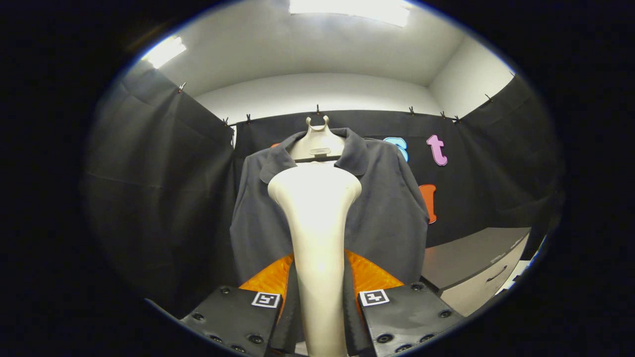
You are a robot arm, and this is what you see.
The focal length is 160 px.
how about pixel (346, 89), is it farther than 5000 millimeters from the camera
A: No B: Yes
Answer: A
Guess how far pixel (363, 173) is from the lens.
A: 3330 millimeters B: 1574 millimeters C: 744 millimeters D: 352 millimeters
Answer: D
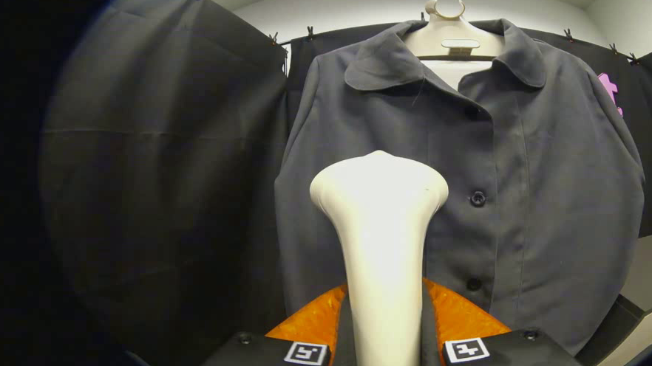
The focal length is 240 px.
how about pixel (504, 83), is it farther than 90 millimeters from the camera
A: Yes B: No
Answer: A
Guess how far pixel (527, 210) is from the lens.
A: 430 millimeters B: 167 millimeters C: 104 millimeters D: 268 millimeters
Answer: B
